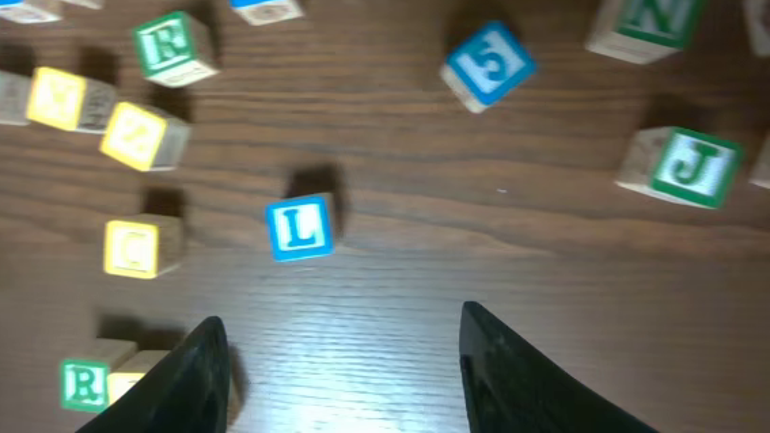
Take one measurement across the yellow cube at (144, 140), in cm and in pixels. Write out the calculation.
Physical span ≈ 3.4 cm
Edges: (134, 168), (157, 110)
Span in the image = √((157 − 134)² + (168 − 110)²) = 62 px
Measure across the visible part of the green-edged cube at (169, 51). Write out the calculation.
Physical span ≈ 4.0 cm
Edges: (140, 62), (209, 38)
Span in the image = √((209 − 140)² + (62 − 38)²) = 73 px
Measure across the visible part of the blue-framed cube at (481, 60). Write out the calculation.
Physical span ≈ 3.1 cm
Edges: (466, 41), (507, 93)
Span in the image = √((507 − 466)² + (93 − 41)²) = 66 px
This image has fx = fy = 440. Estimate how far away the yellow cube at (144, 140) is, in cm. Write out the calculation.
Distance = focal length × physical span / span in the image = 440 × 3.4 / 62 = 24.1 cm
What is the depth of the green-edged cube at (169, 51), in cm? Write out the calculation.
Distance = focal length × physical span / span in the image = 440 × 4.0 / 73 = 24.1 cm
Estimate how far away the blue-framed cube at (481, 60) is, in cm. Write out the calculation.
Distance = focal length × physical span / span in the image = 440 × 3.1 / 66 = 20.7 cm
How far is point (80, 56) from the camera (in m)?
0.273
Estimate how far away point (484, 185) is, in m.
0.239
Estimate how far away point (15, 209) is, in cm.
28.6
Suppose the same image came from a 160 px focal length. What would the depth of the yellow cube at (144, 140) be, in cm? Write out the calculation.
Distance = focal length × physical span / span in the image = 160 × 3.4 / 62 = 8.8 cm
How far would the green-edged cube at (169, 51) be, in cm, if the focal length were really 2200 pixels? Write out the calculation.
Distance = focal length × physical span / span in the image = 2200 × 4.0 / 73 = 120.5 cm
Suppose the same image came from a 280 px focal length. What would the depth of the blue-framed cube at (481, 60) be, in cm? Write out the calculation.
Distance = focal length × physical span / span in the image = 280 × 3.1 / 66 = 13.2 cm
